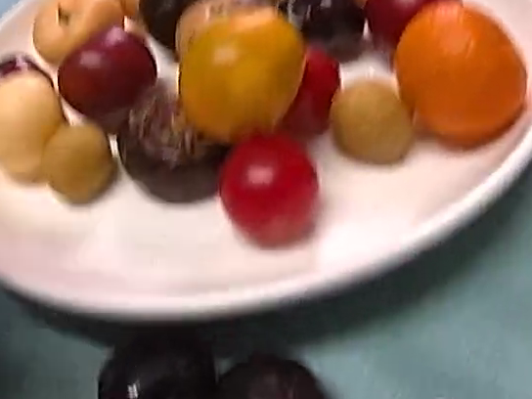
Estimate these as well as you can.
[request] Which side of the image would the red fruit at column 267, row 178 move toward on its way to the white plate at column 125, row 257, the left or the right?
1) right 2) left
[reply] 2
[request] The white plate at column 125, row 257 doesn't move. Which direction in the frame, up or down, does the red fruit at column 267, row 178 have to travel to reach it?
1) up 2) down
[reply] 2
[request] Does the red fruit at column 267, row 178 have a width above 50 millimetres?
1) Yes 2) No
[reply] 2
